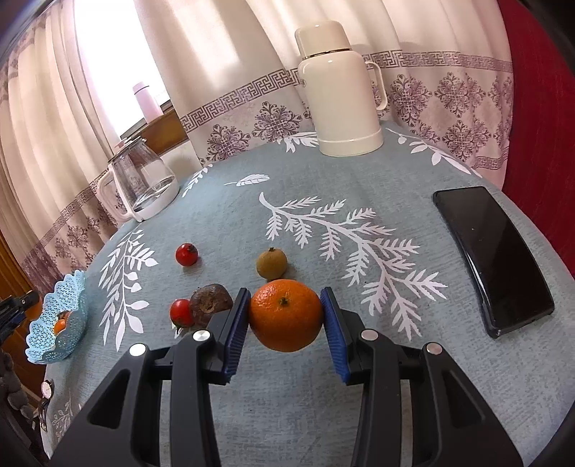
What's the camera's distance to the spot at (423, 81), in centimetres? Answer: ~46.5 centimetres
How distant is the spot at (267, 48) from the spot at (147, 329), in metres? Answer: ~0.632 metres
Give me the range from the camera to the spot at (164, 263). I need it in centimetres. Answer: ~28.8 centimetres
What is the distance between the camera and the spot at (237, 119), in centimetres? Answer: ~55.7 centimetres
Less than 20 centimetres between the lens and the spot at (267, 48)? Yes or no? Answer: No
